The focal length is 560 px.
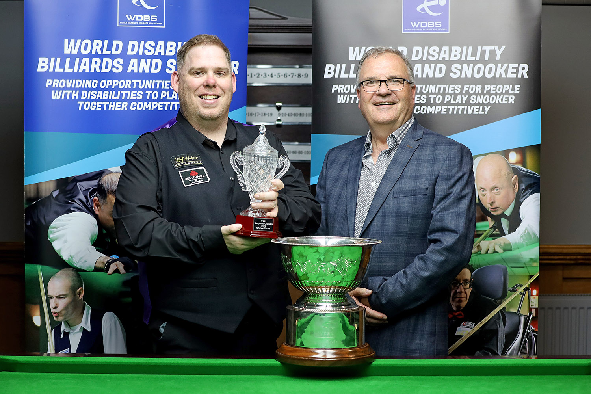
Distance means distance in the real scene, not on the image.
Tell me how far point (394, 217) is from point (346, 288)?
0.99 meters

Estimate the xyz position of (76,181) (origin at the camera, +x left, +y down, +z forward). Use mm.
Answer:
(1237, -90, 3148)

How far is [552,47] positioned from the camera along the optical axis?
3961 mm

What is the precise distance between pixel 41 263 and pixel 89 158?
645 mm

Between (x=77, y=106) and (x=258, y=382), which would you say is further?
(x=77, y=106)

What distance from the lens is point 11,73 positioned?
3885 millimetres

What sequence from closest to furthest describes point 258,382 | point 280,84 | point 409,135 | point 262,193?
point 258,382 < point 262,193 < point 409,135 < point 280,84

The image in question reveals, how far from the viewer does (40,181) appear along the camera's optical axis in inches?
123

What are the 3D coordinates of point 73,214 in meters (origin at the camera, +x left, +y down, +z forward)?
(1.25, 0.10, 3.14)

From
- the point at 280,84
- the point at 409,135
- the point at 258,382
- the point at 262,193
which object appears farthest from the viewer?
the point at 280,84

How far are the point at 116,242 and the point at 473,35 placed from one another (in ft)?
7.66

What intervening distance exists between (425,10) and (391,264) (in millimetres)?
1505

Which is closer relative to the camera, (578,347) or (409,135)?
(409,135)

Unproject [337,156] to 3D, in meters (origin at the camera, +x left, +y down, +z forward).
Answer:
(-0.22, -0.22, 2.97)

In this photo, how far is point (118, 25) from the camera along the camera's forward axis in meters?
3.14

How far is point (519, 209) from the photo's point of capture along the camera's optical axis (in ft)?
10.3

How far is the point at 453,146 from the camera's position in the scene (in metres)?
2.65

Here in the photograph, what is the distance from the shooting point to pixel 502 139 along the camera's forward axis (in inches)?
123

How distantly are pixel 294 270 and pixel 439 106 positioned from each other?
6.20 ft

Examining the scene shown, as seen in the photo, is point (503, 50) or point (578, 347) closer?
point (503, 50)

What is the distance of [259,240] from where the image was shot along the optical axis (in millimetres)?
2197

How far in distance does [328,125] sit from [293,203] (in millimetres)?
937

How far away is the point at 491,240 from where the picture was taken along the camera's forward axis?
10.4 feet
